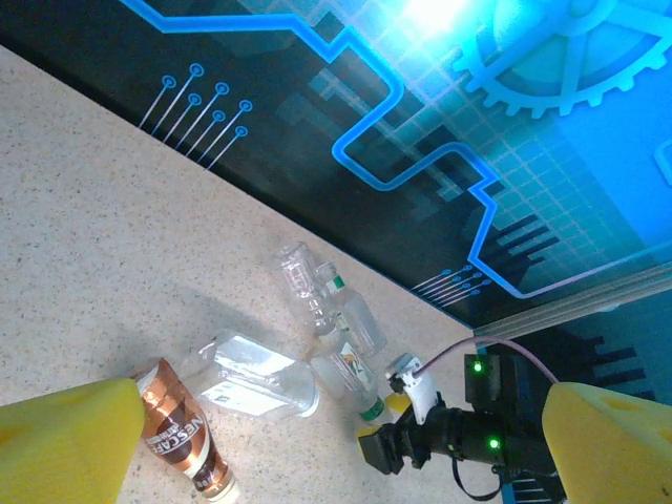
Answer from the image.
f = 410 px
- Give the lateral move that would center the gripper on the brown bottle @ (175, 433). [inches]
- 6.0 in to the left, roughly.
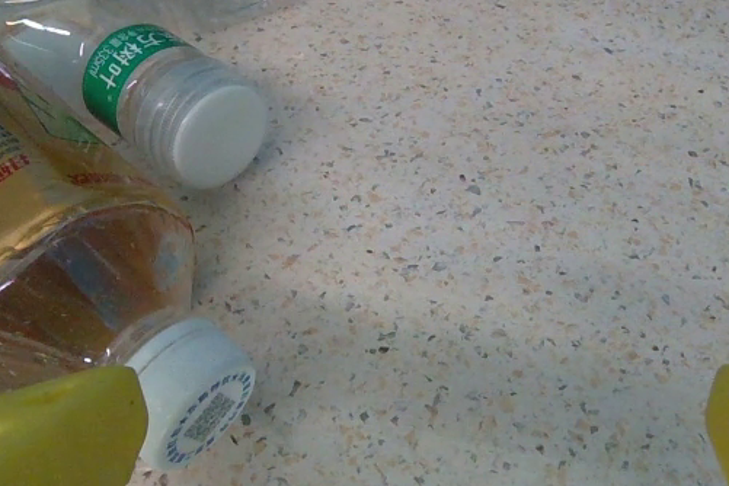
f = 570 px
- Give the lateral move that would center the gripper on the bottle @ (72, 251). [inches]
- 3.1 in to the left, roughly.
